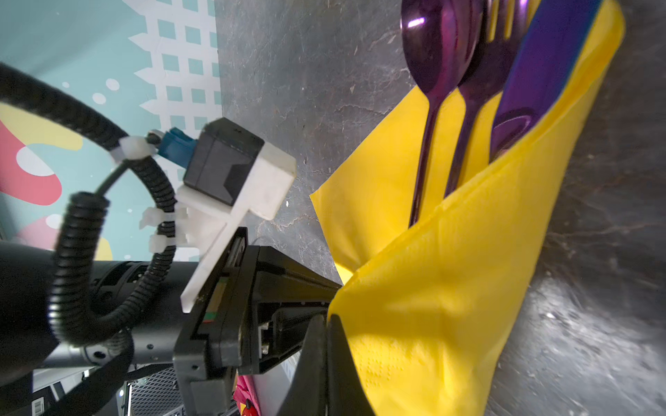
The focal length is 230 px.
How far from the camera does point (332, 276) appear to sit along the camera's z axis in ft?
0.781

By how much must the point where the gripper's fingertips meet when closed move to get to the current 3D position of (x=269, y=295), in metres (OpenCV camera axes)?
(-0.033, 0.002, 0.041)

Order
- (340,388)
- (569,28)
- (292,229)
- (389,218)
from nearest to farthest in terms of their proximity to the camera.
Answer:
(340,388), (569,28), (389,218), (292,229)

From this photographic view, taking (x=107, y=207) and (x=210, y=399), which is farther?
(x=210, y=399)

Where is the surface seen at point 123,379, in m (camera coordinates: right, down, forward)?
(-0.090, 0.075, 0.103)

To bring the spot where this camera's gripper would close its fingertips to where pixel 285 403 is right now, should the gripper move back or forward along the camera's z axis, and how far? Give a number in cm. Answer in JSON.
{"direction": "back", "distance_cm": 3.6}

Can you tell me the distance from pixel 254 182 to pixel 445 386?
0.429 ft

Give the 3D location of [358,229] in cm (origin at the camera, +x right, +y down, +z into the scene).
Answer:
(2.5, 2.3, 19.1)

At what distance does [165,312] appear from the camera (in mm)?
129

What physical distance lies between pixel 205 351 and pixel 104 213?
0.069 meters

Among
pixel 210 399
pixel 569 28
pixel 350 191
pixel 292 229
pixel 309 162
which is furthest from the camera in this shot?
pixel 292 229

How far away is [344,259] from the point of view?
0.686 ft

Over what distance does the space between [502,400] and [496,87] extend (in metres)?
0.144

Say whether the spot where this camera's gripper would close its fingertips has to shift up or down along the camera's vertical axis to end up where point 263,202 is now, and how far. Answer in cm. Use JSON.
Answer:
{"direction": "up", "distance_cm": 4.9}

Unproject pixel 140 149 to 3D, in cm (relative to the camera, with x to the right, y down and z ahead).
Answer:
(-7.5, -1.9, 9.3)

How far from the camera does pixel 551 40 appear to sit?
8.6cm

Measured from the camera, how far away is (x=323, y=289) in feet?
0.520

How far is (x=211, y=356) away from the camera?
0.108 metres

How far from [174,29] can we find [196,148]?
0.589m

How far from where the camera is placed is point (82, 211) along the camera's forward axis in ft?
0.254

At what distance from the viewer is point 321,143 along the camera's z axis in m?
0.223

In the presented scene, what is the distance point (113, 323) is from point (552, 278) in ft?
0.638

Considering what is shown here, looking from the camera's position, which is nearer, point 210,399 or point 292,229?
point 210,399

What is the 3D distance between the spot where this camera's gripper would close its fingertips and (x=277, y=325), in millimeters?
80

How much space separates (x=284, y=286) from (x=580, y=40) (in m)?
0.166

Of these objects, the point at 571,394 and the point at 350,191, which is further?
the point at 350,191

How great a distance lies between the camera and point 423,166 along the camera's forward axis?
0.135 meters
